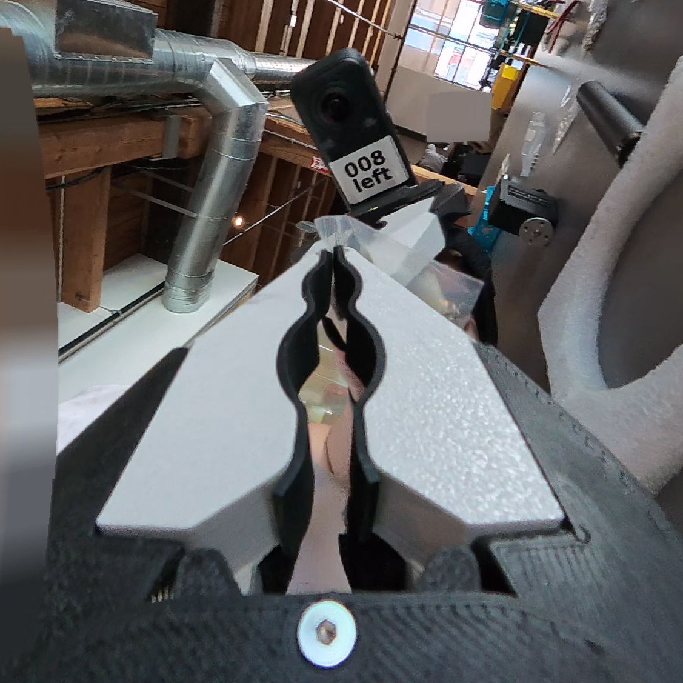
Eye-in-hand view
Input: What's the length of the vector from the spot at 645,417 to the spot at 579,378, in centimeters?
Output: 5.3 centimeters
Input: The spot at 579,378 and the spot at 66,32: which of them is farther from the lens?
Output: the spot at 66,32
Input: Can you tell how far the spot at 162,337 is from the camera, in centimeters?
Output: 360.6 centimeters
Input: Camera-to-spot at 371,102 range, in centimeters?
Output: 25.2 centimeters
Input: The spot at 618,517 is it farther from camera than the spot at 455,293? Reply YES or NO.
Output: NO
Input: What's the z-distance of the spot at 645,417 from the camera, in centimeters?
Output: 12.6 centimeters
